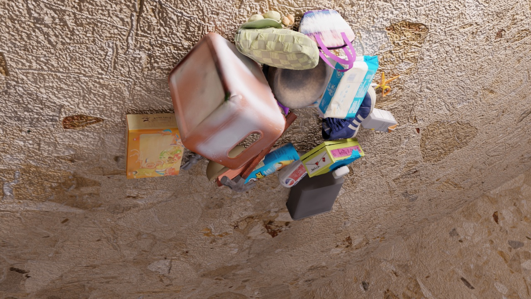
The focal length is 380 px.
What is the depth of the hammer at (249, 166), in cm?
116.9
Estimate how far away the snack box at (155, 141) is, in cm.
102.1
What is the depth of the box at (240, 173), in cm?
120.2
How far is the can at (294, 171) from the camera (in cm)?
137.5
